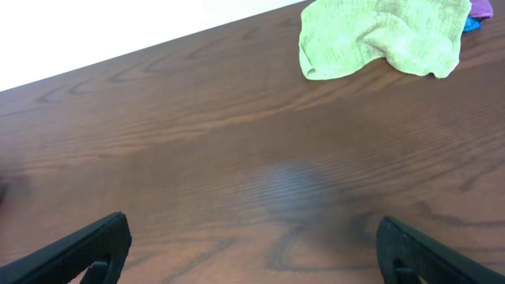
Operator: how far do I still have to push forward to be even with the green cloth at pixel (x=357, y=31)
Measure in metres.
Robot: 0.380
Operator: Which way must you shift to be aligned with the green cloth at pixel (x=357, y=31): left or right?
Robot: right
